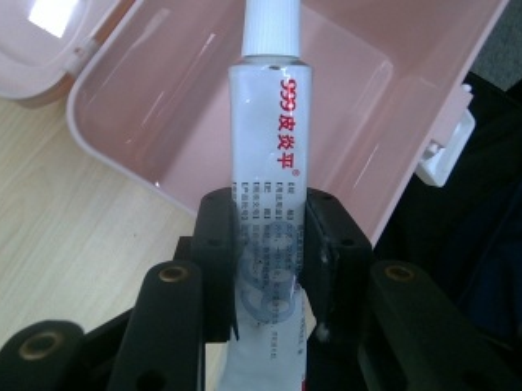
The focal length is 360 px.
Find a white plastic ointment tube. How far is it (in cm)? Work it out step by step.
Location: (269, 79)
Endpoints: (234, 194), (306, 197)
Size in the image = sqrt((306 - 234)^2 + (197 - 194)^2) = 72 px
True size: about 1.9 cm
Distance from the camera = focal length * true size / size in the image = 360 * 1.9 / 72 = 9.5 cm
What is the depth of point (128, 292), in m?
0.279
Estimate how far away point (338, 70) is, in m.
0.306
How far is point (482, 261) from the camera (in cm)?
32.0
